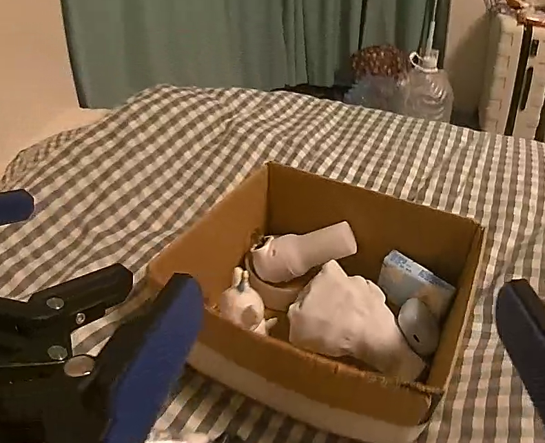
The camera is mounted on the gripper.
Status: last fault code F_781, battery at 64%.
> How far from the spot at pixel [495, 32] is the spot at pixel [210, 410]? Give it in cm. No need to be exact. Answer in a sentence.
The straight-line distance between the spot at pixel [210, 410] and the spot at pixel [495, 32] is 197 cm.
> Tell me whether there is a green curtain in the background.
Yes, there is.
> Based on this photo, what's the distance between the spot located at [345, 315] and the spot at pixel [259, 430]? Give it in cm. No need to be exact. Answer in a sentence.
The vector from the spot located at [345, 315] to the spot at pixel [259, 430] has a length of 12 cm.
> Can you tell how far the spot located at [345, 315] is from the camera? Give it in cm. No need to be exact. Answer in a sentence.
The estimated depth of the spot located at [345, 315] from the camera is 34 cm.
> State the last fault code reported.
F_781
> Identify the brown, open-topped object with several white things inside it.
It is a cardboard box.
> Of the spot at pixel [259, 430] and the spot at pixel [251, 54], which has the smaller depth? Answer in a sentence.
Between the spot at pixel [259, 430] and the spot at pixel [251, 54], the one more in the foreground is the spot at pixel [259, 430].
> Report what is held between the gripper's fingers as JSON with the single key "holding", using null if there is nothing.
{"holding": null}
